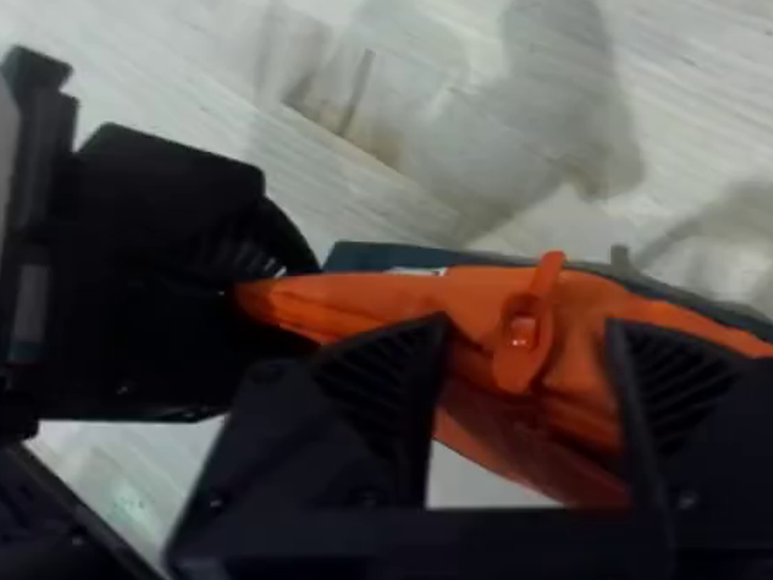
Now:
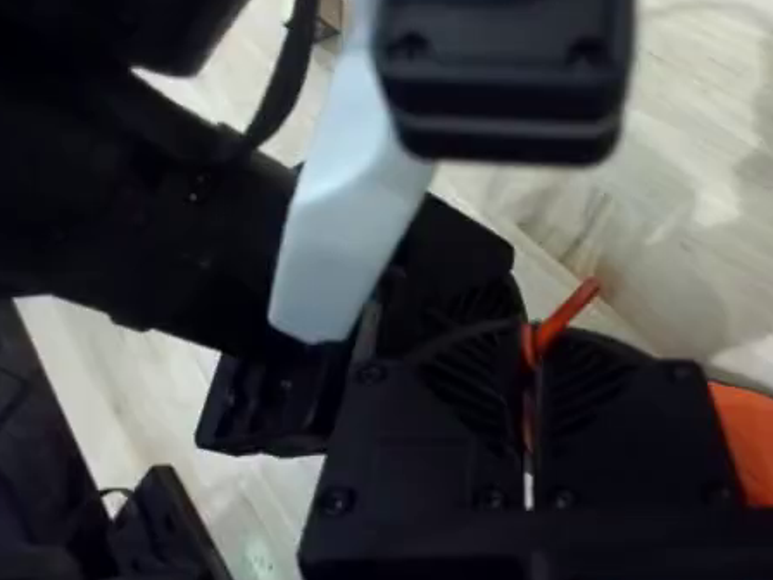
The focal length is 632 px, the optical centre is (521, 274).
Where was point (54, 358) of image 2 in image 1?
out of view
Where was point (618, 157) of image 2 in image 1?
[372, 5]
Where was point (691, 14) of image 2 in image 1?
out of view
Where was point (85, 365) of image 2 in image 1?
out of view
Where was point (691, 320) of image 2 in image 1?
[474, 166]
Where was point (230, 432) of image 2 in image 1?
moved
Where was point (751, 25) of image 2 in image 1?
out of view
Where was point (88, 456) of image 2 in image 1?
out of view
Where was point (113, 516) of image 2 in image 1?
out of view
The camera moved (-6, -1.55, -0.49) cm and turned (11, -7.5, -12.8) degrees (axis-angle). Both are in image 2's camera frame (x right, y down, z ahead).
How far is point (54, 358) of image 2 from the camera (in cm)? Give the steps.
In image 1: out of view, so can't triangulate
Estimated depth ≈ 53.7 cm
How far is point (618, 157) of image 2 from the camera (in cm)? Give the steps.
In image 1: (372, 5)
Lens distortion: small
Corrected for the turn = (372, 5) rotated by (-11, 7.5, 12.8) degrees = (508, 126)
Shift in x = 508 - 618 = -110 px
Pixels from centre = 508 - 521 = -13 px
Depth = (focal length * move right - pixels from centre * move ahead) / shift = (632 * (-6) - (-13) * (-0.49)) / (-110) = (-3792 - 6.37) / (-110) = -3798.37 / (-110) = 34.5 cm
